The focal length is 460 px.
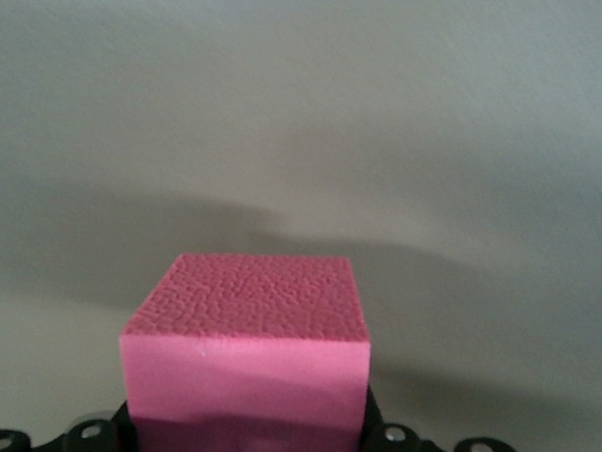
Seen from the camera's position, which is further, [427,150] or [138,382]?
[427,150]

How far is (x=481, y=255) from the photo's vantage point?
0.225 meters

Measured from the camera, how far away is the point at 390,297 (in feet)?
0.768

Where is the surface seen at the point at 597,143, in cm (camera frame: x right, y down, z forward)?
(13.0, -3.6, 20.5)

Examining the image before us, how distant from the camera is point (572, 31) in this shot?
0.623 ft

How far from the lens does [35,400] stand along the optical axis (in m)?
0.264

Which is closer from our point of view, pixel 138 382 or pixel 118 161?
pixel 138 382

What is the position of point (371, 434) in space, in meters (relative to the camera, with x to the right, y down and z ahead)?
(0.018, 0.052, 0.116)

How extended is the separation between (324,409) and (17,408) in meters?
0.243

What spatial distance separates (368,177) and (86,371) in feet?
0.623

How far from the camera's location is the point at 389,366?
24.9cm

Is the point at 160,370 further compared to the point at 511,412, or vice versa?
the point at 511,412

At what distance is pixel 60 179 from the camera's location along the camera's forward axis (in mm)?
216

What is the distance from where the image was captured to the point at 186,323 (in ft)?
0.362

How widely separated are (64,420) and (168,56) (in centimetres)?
21.9

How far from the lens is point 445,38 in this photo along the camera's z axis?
192 mm

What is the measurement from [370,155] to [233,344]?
128 millimetres

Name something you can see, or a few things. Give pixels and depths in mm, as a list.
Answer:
- pink cube (244, 384): 109 mm
